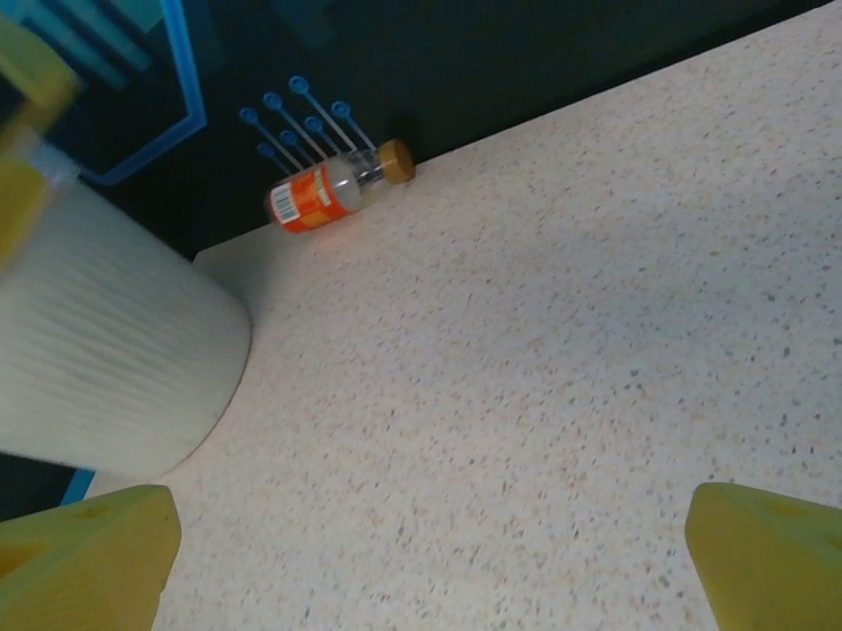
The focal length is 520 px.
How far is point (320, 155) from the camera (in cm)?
54.0
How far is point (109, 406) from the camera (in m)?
0.424
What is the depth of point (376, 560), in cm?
32.2
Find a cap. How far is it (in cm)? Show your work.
Position in the image: (392, 154)
Edge pixels: (388, 140), (403, 180)
Size in pixels = √((403 − 388)² + (180 − 140)²) = 43 px
Actual size ≈ 3.9 cm
Distance from the camera = focal length × actual size ÷ size in pixels = 520 × 3.9 ÷ 43 = 47.2 cm
